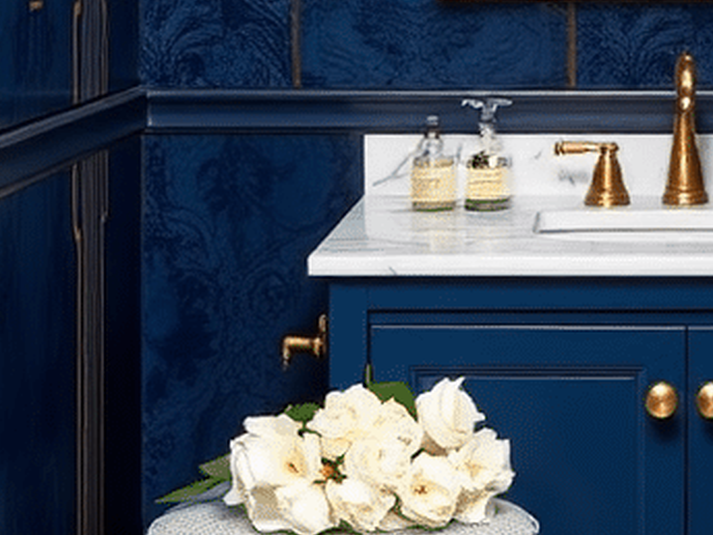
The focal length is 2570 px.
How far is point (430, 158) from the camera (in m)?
3.422
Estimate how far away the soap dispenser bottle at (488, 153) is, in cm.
343.2
